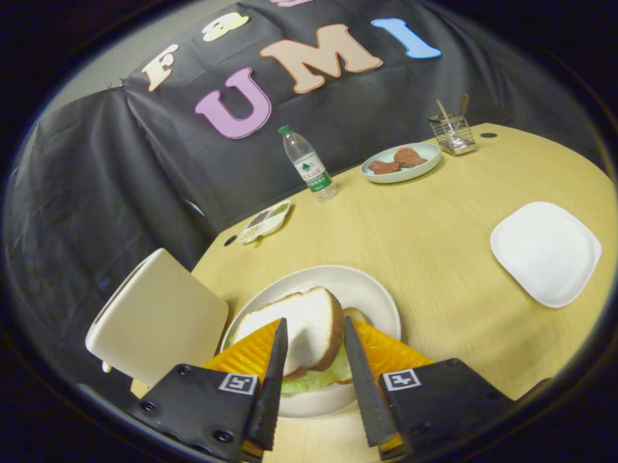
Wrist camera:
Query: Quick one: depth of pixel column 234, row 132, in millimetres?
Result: 771 millimetres
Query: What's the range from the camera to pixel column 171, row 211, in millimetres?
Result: 797 millimetres
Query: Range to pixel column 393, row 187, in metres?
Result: 0.430 metres
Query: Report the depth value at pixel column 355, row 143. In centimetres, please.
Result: 74.0 centimetres
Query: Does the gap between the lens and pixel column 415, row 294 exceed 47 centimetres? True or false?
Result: false
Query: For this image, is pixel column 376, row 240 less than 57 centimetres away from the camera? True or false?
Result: true
